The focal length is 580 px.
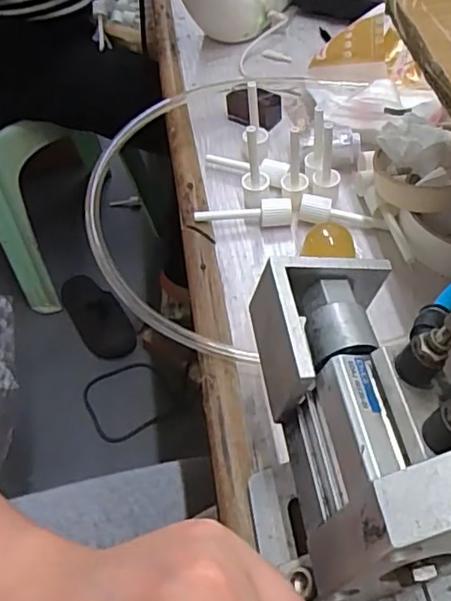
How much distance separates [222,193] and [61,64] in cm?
59.3

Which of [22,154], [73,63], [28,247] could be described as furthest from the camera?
[28,247]

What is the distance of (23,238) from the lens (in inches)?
44.47

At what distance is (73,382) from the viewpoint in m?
1.189

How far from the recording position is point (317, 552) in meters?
0.212

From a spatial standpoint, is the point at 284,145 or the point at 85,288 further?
the point at 85,288

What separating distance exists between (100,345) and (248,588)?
41.14 inches

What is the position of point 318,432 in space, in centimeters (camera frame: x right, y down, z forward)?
(3.6, 4.9, 22.5)

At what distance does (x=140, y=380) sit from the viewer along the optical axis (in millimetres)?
1175

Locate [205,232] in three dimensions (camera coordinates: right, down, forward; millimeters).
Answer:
(-12, -46, 388)

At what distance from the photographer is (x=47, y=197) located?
4.859ft

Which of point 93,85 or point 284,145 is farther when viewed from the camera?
point 93,85

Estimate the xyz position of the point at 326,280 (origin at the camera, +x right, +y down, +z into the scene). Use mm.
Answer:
(46, -9, 263)

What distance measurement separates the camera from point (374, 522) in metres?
0.183

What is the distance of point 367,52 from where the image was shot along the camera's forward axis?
17.06 inches

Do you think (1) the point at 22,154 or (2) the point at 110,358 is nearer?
(1) the point at 22,154

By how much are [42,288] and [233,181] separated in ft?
2.944

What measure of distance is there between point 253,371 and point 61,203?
1.276 meters

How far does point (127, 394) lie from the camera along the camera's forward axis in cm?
117.2

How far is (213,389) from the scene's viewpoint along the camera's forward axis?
31.4 centimetres

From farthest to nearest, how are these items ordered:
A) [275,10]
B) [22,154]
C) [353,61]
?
[22,154] > [275,10] > [353,61]

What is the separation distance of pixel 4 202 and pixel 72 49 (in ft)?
1.046

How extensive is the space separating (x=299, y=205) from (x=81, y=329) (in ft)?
2.899
